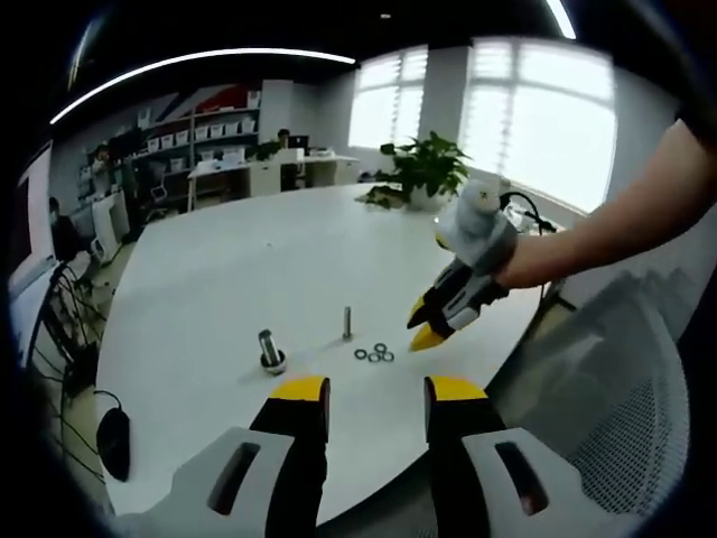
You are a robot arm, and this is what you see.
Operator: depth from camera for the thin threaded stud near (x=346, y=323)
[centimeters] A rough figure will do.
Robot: I'd estimate 33 centimeters.
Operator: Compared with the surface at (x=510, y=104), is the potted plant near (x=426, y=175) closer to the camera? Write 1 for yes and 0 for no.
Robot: 1
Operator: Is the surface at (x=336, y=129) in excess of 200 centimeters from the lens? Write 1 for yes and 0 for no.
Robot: 1
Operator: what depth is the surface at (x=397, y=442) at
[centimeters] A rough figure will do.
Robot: It's roughly 22 centimeters from the lens.
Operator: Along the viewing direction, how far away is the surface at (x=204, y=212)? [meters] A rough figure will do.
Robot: Estimated at 0.80 meters.
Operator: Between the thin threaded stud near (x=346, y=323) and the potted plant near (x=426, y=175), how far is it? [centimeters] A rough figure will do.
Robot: Roughly 72 centimeters.
